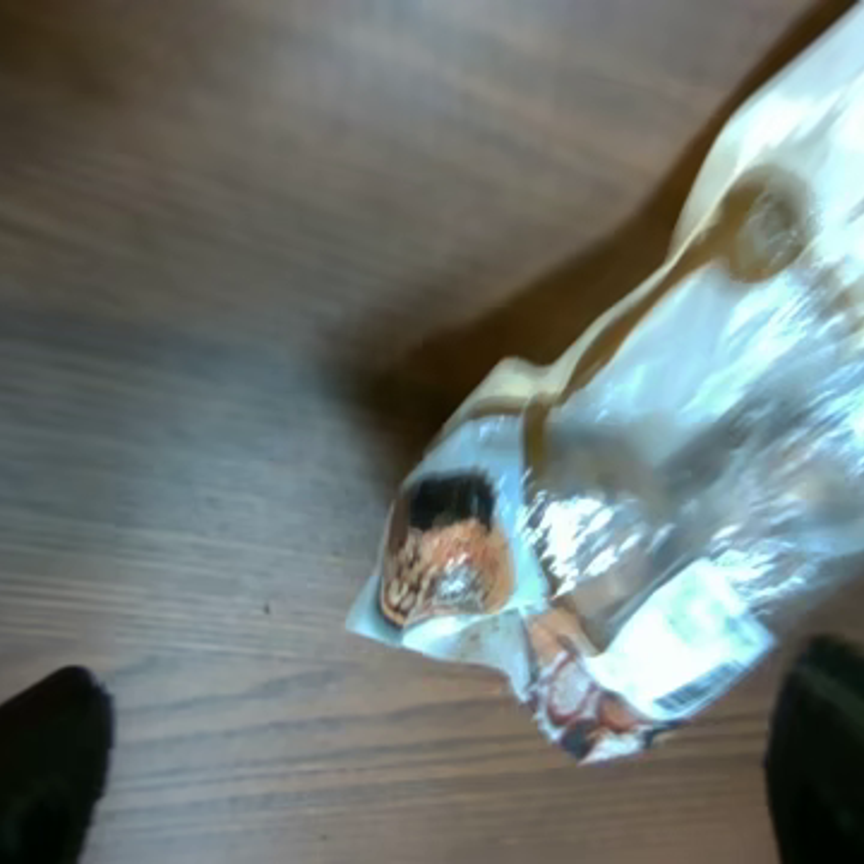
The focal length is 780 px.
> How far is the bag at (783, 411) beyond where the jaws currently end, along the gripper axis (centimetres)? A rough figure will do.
~9 centimetres
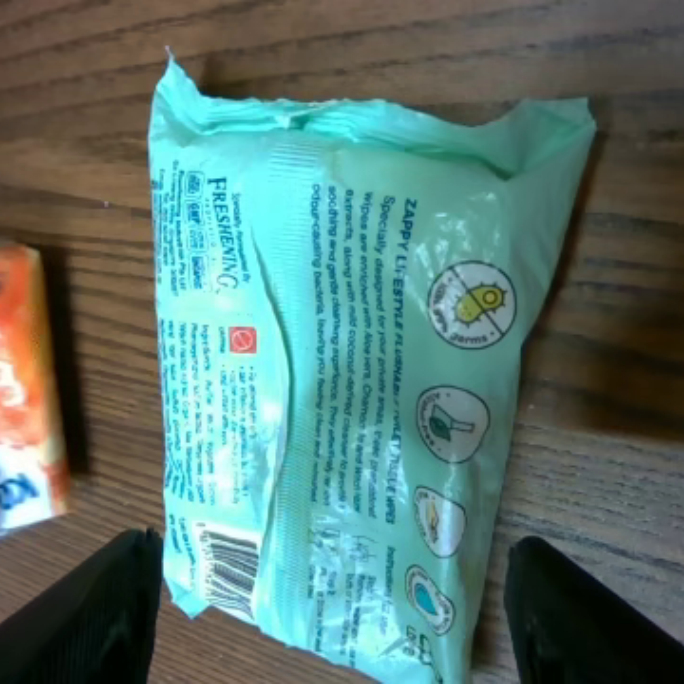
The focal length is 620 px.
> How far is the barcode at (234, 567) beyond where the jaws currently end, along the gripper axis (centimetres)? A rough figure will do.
~3 centimetres
